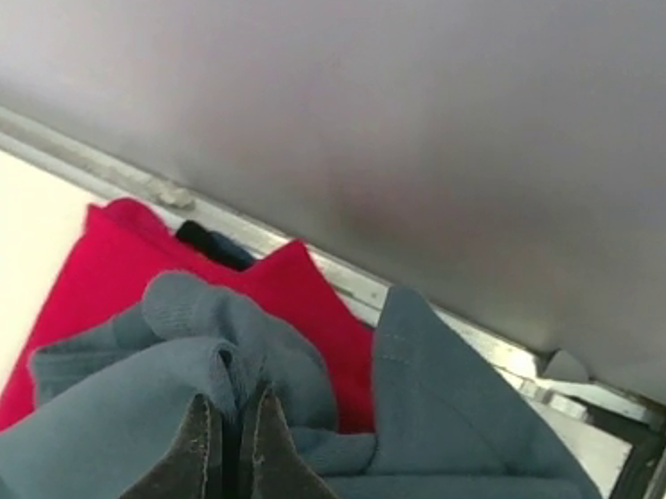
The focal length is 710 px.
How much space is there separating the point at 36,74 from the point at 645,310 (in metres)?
0.309

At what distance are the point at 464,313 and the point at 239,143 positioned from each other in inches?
7.74

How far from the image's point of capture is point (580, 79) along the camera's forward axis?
0.159 m

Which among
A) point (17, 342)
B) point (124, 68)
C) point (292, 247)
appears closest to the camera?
point (124, 68)

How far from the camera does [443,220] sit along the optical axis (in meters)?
0.295

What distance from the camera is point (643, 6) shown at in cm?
13.1

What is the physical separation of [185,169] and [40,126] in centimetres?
11.3

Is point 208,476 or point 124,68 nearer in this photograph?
point 208,476

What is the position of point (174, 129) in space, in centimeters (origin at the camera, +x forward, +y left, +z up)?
(34.6, 7.8, 5.8)

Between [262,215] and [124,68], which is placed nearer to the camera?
[124,68]

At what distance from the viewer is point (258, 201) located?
40.8 cm

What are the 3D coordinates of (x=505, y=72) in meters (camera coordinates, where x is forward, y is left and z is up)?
(0.169, -0.039, 0.040)

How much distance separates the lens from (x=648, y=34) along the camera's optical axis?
0.138 meters

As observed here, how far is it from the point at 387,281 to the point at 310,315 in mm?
143

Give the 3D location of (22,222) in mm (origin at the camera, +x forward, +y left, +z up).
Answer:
(419, 191, 17)

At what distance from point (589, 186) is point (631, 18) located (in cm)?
7.6

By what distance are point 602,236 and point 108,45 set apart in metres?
0.191

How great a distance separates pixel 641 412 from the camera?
17.52 inches

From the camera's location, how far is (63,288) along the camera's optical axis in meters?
0.320

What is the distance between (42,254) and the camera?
1.365 ft

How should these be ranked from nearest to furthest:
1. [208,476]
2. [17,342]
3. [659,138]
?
[208,476], [659,138], [17,342]

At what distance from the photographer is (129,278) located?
1.028ft

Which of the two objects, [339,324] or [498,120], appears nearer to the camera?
[498,120]
